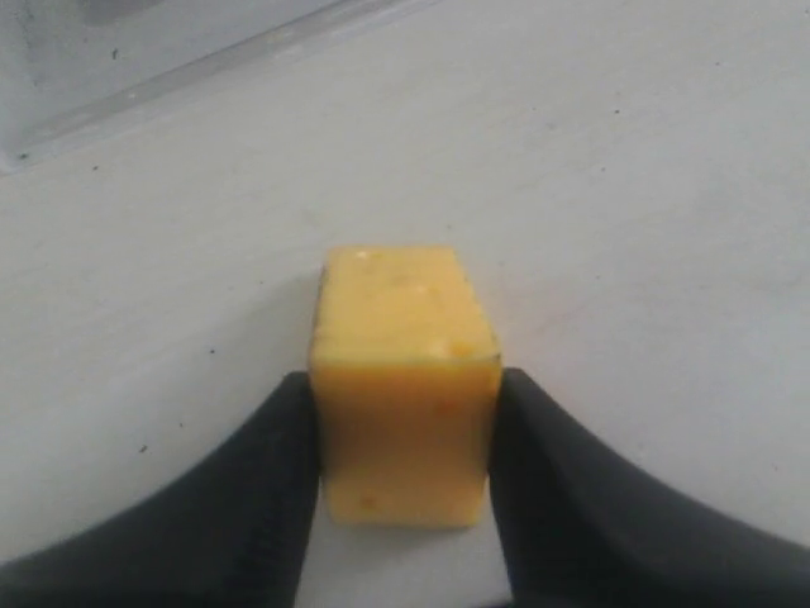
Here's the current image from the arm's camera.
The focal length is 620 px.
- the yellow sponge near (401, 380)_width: 3.3 cm
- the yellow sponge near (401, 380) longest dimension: 6.3 cm
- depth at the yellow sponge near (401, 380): 10.7 cm
